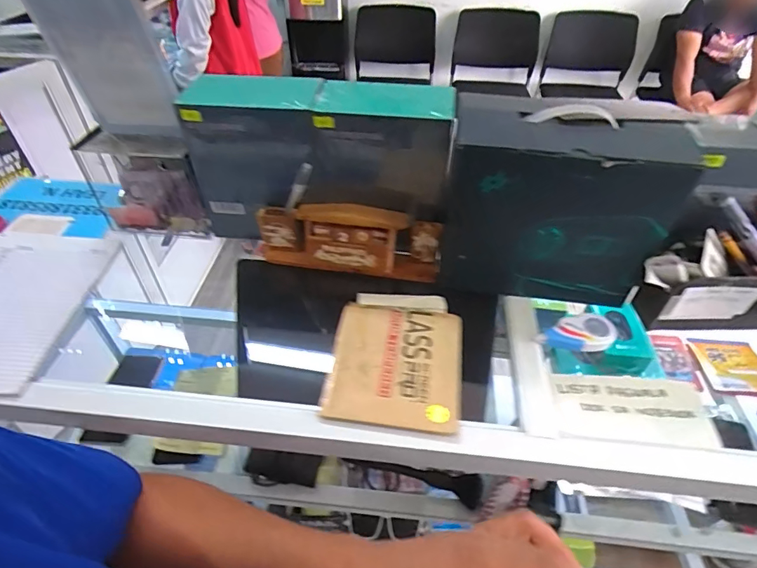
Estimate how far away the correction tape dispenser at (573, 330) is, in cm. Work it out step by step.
Endpoints: (538, 336), (618, 336)
Real size ~ 9.4 cm
Size in pixels = 618 - 538 = 80 px
Focal length ~ 450 px
Depth = focal length * real size / size in pixels = 450 * 9.4 / 80 = 52.9 cm
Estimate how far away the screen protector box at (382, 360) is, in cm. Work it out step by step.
Endpoints: (323, 386), (461, 386)
Real size ~ 15.5 cm
Size in pixels = 461 - 323 = 138 px
Depth = focal length * real size / size in pixels = 450 * 15.5 / 138 = 50.5 cm
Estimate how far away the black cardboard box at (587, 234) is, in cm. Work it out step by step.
Endpoints: (446, 215), (667, 236)
Real size ~ 25.6 cm
Size in pixels = sqrt((667 - 446)**2 + (236 - 215)**2) = 222 px
Depth = focal length * real size / size in pixels = 450 * 25.6 / 222 = 51.9 cm
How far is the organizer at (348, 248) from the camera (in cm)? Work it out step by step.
Endpoints: (258, 227), (437, 249)
Real size ~ 24.5 cm
Size in pixels = sqrt((437 - 258)**2 + (249 - 227)**2) = 180 px
Depth = focal length * real size / size in pixels = 450 * 24.5 / 180 = 61.2 cm
